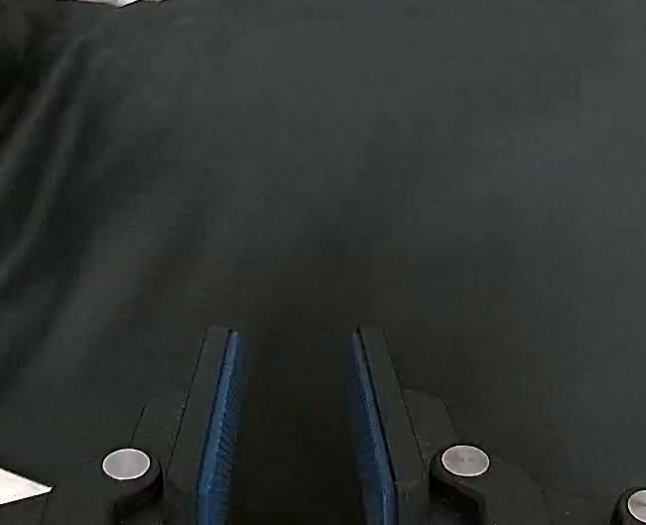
Point (537, 514) and point (393, 415): which is further from the camera?
Answer:
point (393, 415)
Find the distance between point (426, 371) and the camera.
Answer:
about 167 millimetres
What's the distance to point (395, 506) from the camera position?
Answer:
about 75 millimetres
